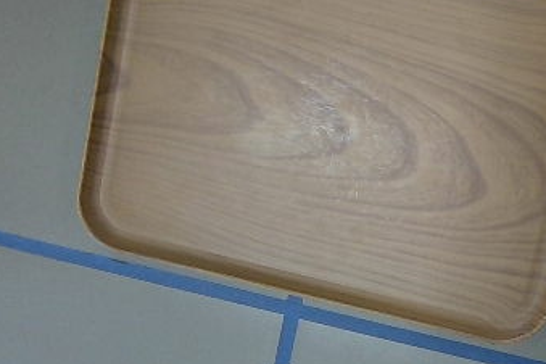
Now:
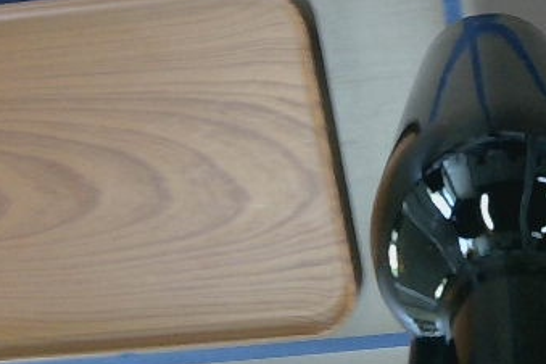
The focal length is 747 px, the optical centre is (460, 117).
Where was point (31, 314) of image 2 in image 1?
[225, 231]
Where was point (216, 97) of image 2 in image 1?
[499, 92]
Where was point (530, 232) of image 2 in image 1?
out of view
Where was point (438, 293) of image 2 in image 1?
moved
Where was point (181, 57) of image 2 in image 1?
[484, 45]
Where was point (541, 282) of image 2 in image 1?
moved
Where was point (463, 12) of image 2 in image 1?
out of view
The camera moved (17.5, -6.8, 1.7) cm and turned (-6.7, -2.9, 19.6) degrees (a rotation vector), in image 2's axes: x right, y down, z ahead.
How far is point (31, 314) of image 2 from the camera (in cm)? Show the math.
Match in image 1: (225, 231)
Lens distortion: small
Corrected for the turn = (225, 231) rotated by (6.7, 2.9, -19.6) degrees = (304, 207)
Shift in x = 304 - 31 = 273 px
Pixels from centre = 304 - 460 = -156 px
Depth = (focal length * move right - pixels from centre * move ahead) / shift = (747 * 17.5 - (-156) * 1.7) / 273 = (13072.5 - (-265.2)) / 273 = 13337.7 / 273 = 48.9 cm
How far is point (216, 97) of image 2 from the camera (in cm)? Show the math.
Match in image 1: (499, 92)
Lens distortion: small
Corrected for the turn = (499, 92) rotated by (6.7, 2.9, -19.6) degrees = (511, -13)
Shift in x = 511 - 216 = 295 px
Pixels from centre = 511 - 460 = 51 px
Depth = (focal length * move right - pixels from centre * move ahead) / shift = (747 * 17.5 - 51 * 1.7) / 295 = (13072.5 - 86.7) / 295 = 12985.8 / 295 = 44.0 cm
